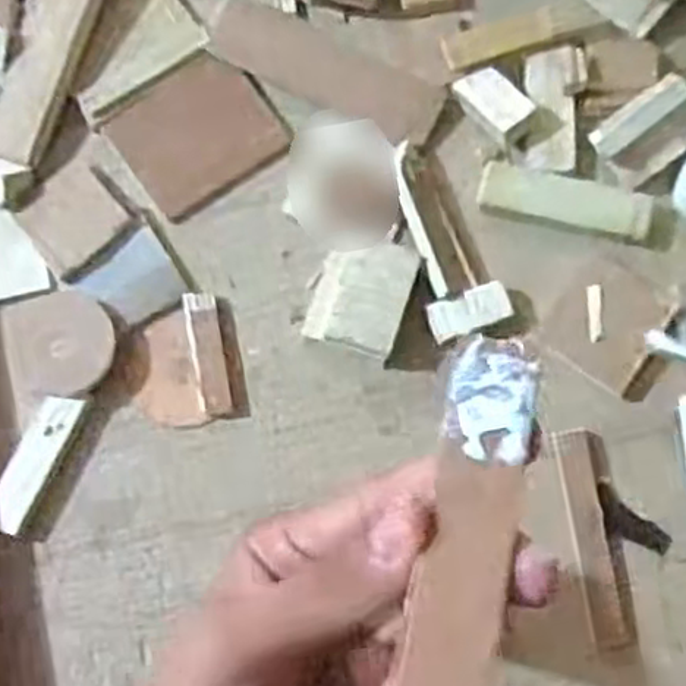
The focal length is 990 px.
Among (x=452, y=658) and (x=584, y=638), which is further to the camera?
(x=584, y=638)

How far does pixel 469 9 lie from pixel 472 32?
26mm

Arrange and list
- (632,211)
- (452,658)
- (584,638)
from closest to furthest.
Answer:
(452,658) < (584,638) < (632,211)

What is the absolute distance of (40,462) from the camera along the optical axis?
2.218ft

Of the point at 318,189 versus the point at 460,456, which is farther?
the point at 318,189

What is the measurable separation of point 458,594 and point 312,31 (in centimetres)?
63.2

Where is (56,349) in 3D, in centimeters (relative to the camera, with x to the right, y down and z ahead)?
(-20.1, 0.6, 69.6)

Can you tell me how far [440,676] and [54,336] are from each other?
1.771 feet

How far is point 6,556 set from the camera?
0.66m

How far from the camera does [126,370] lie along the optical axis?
701 mm

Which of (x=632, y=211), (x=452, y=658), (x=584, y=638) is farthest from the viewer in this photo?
(x=632, y=211)

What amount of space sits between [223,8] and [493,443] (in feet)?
2.02

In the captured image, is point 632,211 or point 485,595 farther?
point 632,211

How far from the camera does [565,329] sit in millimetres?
706

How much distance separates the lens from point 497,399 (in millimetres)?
239

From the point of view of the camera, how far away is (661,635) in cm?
65.5

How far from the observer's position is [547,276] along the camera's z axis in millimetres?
715

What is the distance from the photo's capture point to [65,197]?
0.73 meters

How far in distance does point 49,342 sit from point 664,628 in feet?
1.54

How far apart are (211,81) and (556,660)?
0.49 meters

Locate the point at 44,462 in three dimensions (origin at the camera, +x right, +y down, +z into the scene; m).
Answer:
(-0.205, 0.083, 0.677)

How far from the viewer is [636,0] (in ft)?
2.52

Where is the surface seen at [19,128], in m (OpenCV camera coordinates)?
(-0.236, -0.155, 0.741)
